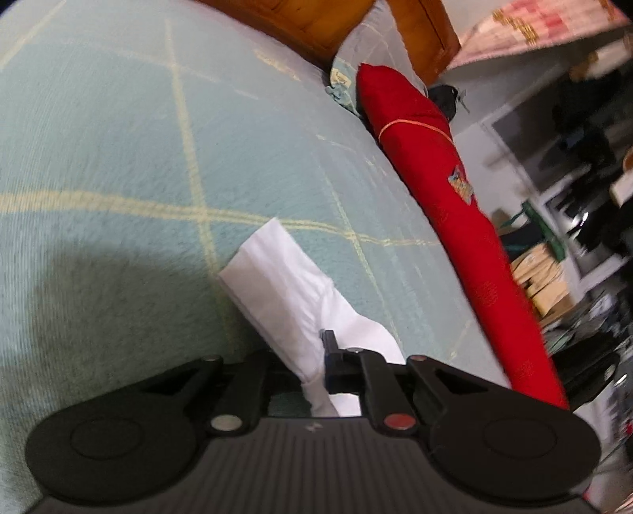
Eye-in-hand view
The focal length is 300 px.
**Question:** I'd like the distance from the camera to the spot at pixel 206,257. Reply in plain English.
**Answer:** It's about 13.9 centimeters away.

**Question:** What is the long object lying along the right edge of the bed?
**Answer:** A red bolster or long cushion

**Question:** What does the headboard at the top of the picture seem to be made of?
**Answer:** It seems to be made of polished brown wood.

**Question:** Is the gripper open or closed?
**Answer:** The gripper looks closed, or nearly so, with its black jaws close together.

**Question:** Next: the green checked bedspread at 138,157 or the spot at pixel 505,433, which is closer to the camera? Reply in plain English.
**Answer:** The spot at pixel 505,433 is closest.

